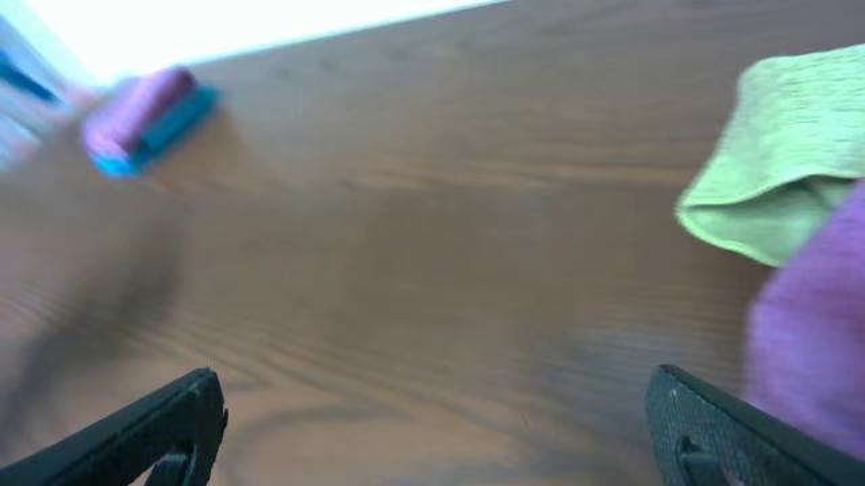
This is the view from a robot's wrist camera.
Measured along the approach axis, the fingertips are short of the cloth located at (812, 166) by 12 centimeters.
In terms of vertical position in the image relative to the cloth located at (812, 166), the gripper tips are further down.
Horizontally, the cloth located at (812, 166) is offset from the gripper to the right.
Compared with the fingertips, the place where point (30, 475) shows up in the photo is lower.
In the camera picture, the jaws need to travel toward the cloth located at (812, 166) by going up.
